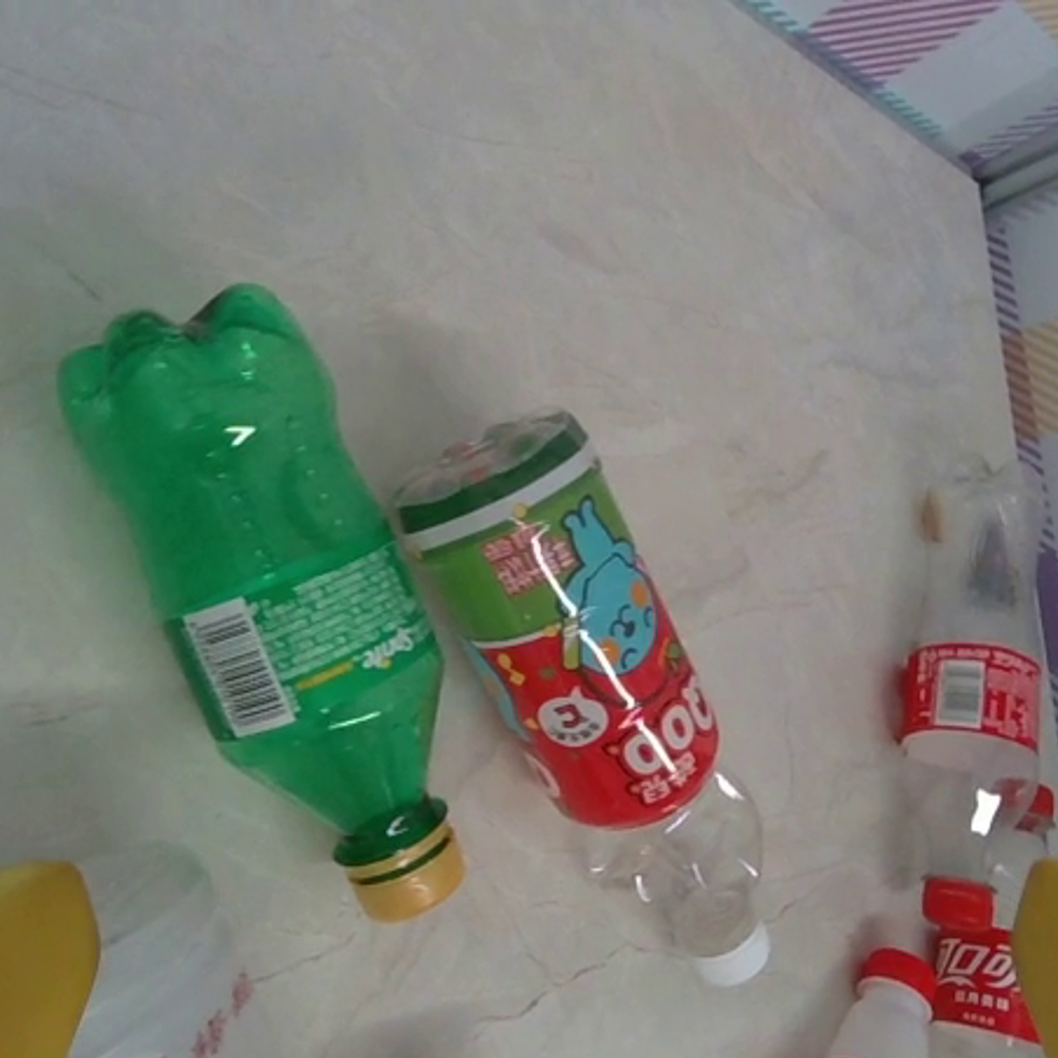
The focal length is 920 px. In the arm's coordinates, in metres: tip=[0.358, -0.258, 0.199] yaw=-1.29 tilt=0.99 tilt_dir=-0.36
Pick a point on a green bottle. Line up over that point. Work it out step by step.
Green bottle: at (296, 626)
Spot straight below the gripper: (137, 874)
Error right in the picture: about 0.028 m
Error up in the picture: about 0.052 m
Picture right, in the arm's axes = (cos(yaw), sin(yaw)) = (cos(-1.29), sin(-1.29)) = (0.277, -0.961)
Picture up, in the arm's axes = (-sin(yaw), cos(yaw)) = (0.961, 0.277)
Move = error right * picture right + error up * picture up = 0.028 * (0.277, -0.961) + 0.052 * (0.961, 0.277) = (0.058, -0.013) m
New position = tip + move = (0.358, -0.258) + (0.058, -0.013) = (0.416, -0.271) m
Distance to move = sqrt(0.058^2 + (-0.013)^2) = 0.059 m
Lined up to begin with (within 0.02 m)? 0.059 >= 0.02, so no
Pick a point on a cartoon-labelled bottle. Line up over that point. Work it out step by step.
Cartoon-labelled bottle: at (509, 520)
Spot straight below the gripper: (137, 874)
Error right in the picture: about 0.081 m
Error up in the picture: about 0.087 m
Picture right, in the arm's axes = (cos(yaw), sin(yaw)) = (cos(-1.29), sin(-1.29)) = (0.277, -0.961)
Picture up, in the arm's axes = (-sin(yaw), cos(yaw)) = (0.961, 0.277)
Move = error right * picture right + error up * picture up = 0.081 * (0.277, -0.961) + 0.087 * (0.961, 0.277) = (0.106, -0.054) m
New position = tip + move = (0.358, -0.258) + (0.106, -0.054) = (0.464, -0.312) m
Distance to move = sqrt(0.106^2 + (-0.054)^2) = 0.119 m
Lined up to begin with (within 0.02 m)? 0.119 >= 0.02, so no
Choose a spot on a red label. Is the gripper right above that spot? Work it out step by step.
Red label: at (977, 689)
Spot straight below the gripper: (137, 874)
Error right in the picture: about 0.373 m
Error up in the picture: about 0.069 m
Picture right, in the arm's axes = (cos(yaw), sin(yaw)) = (cos(-1.29), sin(-1.29)) = (0.277, -0.961)
Picture up, in the arm's axes = (-sin(yaw), cos(yaw)) = (0.961, 0.277)
Move = error right * picture right + error up * picture up = 0.373 * (0.277, -0.961) + 0.069 * (0.961, 0.277) = (0.170, -0.339) m
New position = tip + move = (0.358, -0.258) + (0.170, -0.339) = (0.528, -0.597) m
Distance to move = sqrt(0.170^2 + (-0.339)^2) = 0.379 m
Lined up (within 0.02 m)? 0.379 >= 0.02, so no
